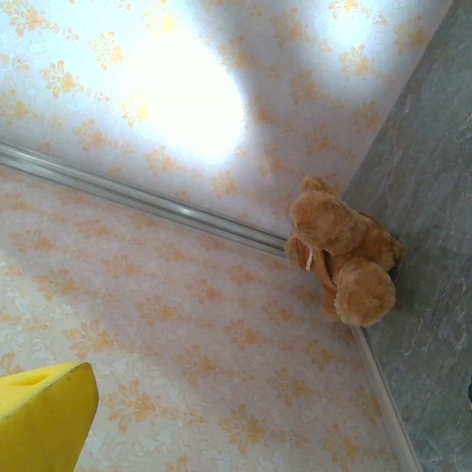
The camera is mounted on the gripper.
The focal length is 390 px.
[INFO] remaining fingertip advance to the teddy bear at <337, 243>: 324mm
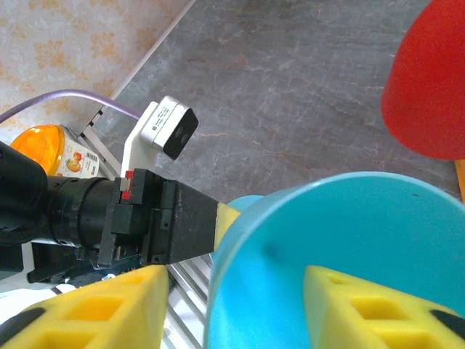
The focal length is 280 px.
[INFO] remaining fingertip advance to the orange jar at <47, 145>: 330mm
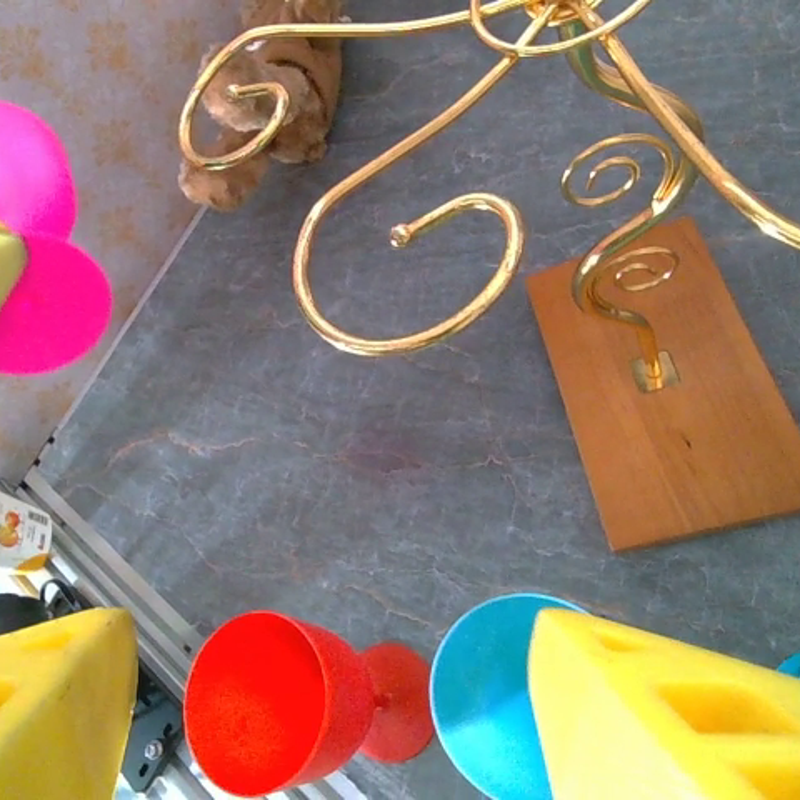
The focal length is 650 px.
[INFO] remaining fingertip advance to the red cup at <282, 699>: 182mm
